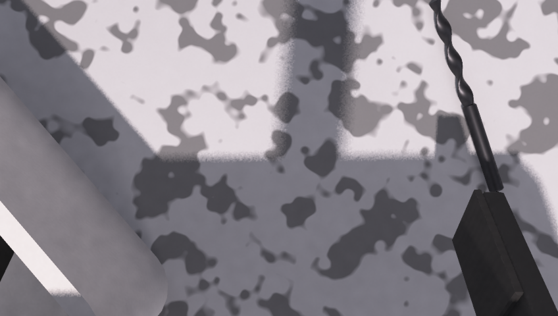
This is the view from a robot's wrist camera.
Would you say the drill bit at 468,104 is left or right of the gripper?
My answer: right.
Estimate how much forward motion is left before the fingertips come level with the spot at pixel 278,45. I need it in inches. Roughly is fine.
2 inches ahead.
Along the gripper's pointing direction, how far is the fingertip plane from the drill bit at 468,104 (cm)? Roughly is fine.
The drill bit at 468,104: 4 centimetres.
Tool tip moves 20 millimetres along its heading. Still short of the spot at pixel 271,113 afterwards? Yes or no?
Yes.
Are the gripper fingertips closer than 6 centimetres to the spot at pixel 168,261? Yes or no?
Yes.
